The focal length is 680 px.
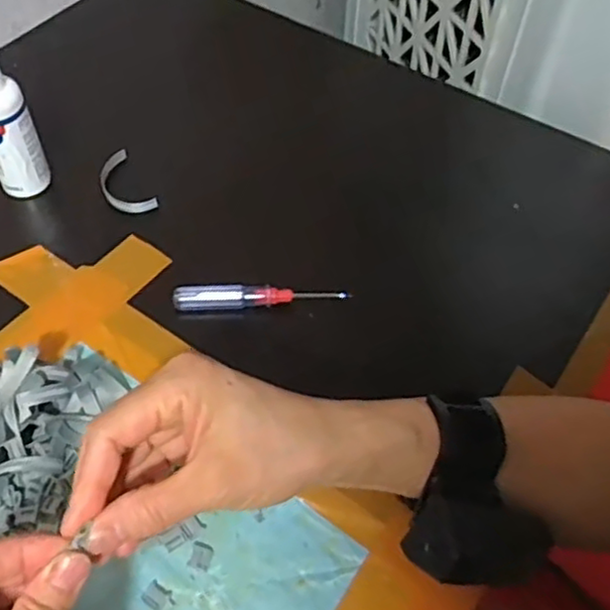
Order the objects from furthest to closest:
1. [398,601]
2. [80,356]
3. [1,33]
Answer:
[1,33]
[80,356]
[398,601]

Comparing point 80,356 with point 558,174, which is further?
point 558,174

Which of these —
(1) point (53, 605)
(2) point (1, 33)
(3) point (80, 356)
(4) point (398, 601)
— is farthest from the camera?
(2) point (1, 33)

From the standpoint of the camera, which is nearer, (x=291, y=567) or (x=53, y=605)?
(x=53, y=605)

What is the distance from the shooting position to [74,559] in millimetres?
278

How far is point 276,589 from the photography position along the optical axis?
1.203 feet

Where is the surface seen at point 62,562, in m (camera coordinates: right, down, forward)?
(-0.100, 0.107, 0.276)

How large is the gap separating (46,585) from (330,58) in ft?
1.775

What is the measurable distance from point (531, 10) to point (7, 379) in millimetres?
588

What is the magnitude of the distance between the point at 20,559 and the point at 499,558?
0.215 meters

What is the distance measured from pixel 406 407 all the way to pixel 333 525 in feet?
0.318

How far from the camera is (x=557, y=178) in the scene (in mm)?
552

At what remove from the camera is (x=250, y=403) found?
301 mm

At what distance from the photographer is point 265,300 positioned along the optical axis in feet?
1.537

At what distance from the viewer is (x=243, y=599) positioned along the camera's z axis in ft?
1.187

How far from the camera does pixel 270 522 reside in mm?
385

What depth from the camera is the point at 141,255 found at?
497 millimetres

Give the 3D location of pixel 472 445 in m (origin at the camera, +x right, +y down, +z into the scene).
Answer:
(0.082, 0.070, 0.344)

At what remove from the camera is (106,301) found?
473 mm

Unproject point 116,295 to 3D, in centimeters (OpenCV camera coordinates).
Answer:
(-13.5, -0.7, 47.8)

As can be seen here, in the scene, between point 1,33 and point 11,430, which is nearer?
point 11,430

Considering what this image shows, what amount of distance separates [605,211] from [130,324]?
1.236 feet

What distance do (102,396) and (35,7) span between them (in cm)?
44.3
